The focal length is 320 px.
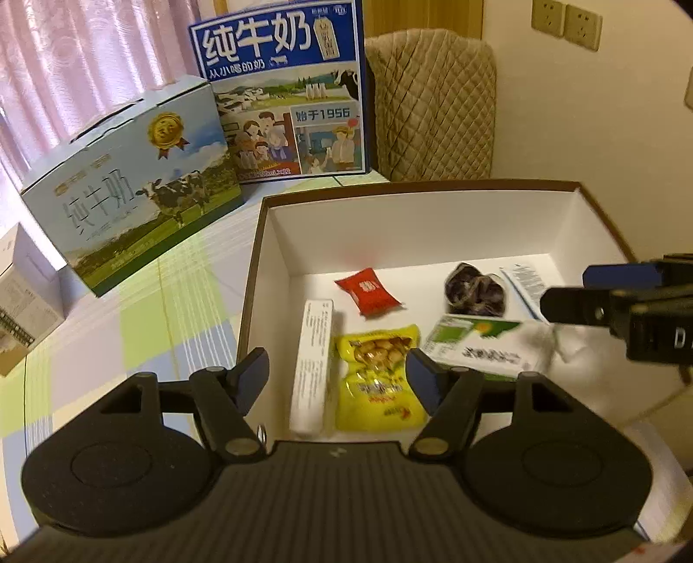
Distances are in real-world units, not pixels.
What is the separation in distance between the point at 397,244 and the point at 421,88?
39.9 centimetres

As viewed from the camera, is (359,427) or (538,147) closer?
(359,427)

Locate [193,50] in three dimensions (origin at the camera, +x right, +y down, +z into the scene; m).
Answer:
(-0.191, -0.299, 0.320)

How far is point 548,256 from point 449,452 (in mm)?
393

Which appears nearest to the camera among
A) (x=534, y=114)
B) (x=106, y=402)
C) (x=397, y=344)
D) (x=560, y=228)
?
(x=106, y=402)

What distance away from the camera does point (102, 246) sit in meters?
0.341

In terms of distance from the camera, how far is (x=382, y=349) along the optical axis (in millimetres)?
286

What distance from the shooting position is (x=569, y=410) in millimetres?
64

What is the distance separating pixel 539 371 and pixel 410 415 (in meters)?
0.112

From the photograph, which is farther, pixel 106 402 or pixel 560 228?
pixel 560 228

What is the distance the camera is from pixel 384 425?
9.84 inches

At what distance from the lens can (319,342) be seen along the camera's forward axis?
0.273 metres

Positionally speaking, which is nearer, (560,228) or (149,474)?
(149,474)

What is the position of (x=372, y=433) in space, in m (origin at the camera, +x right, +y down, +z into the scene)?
(0.030, 0.136, 0.252)

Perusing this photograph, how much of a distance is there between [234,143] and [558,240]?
469 mm

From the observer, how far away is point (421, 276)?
356mm

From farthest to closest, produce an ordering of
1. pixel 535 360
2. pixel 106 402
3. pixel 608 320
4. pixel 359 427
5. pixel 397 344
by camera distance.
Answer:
pixel 397 344 → pixel 359 427 → pixel 535 360 → pixel 608 320 → pixel 106 402

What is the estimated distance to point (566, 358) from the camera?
0.846 feet

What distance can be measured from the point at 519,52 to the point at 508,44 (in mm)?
35

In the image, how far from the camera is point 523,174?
2.380 feet

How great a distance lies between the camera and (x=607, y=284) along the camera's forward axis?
5.85 inches

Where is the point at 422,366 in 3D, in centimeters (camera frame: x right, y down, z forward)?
(3.3, 3.6, 12.0)

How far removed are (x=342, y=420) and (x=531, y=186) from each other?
0.290 m
